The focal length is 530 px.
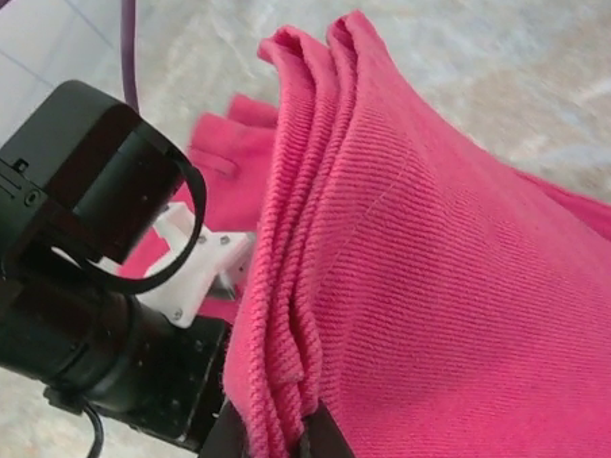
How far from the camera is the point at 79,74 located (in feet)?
1.98

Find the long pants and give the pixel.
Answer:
(473, 315)

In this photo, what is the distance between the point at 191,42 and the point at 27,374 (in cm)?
39.2

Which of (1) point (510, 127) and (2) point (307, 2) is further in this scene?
(2) point (307, 2)

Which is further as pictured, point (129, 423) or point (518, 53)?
point (518, 53)

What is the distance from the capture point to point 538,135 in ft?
1.24

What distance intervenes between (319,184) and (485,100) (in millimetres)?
335

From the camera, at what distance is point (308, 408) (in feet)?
0.29

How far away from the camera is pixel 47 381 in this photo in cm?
23.4

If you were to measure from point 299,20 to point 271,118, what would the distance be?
0.10m

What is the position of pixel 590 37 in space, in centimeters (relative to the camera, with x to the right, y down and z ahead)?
(19.8, -13.4, 38.6)

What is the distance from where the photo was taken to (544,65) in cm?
39.1

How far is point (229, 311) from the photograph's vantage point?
357mm

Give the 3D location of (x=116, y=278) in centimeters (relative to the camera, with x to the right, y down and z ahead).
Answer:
(-9.0, 2.4, 24.8)

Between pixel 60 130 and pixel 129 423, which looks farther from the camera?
pixel 129 423

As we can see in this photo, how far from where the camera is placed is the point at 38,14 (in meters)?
0.54

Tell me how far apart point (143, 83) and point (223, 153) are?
0.505 ft

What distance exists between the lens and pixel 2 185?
19.9 cm
